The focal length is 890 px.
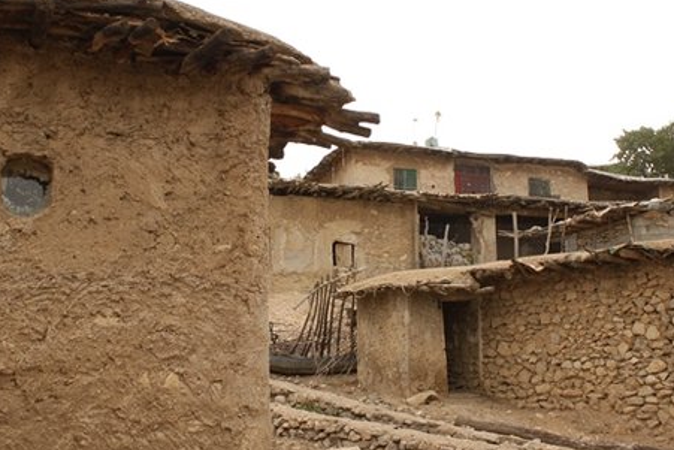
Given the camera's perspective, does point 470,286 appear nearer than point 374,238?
Yes

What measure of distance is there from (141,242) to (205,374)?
32.0 inches

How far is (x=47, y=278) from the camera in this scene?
476 cm

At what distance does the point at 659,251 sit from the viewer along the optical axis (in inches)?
446

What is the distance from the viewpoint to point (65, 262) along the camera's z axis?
4.81 m

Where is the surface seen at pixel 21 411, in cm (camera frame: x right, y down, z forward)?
(-162, 96, 462)

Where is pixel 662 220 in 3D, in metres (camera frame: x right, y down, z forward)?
(6.80, -0.09, 18.50)

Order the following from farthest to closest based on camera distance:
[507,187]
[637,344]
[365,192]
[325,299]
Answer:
1. [507,187]
2. [365,192]
3. [325,299]
4. [637,344]

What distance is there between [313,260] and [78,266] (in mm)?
15882

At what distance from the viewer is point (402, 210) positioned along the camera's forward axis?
22.0 meters

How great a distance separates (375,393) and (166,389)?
9253mm

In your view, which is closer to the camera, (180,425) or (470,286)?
(180,425)

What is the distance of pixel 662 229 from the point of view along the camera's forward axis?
60.6 ft

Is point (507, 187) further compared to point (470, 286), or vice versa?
point (507, 187)

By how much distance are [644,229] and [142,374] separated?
15.3m

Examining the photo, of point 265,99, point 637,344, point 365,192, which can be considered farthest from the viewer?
point 365,192

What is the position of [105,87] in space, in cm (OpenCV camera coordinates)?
(-130, -77, 502)

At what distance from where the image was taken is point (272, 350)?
15.9m

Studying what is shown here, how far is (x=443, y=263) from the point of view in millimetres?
21963

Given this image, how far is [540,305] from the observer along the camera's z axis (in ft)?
43.7

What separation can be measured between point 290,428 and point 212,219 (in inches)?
271

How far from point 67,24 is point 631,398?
962 cm

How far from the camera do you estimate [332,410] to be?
478 inches
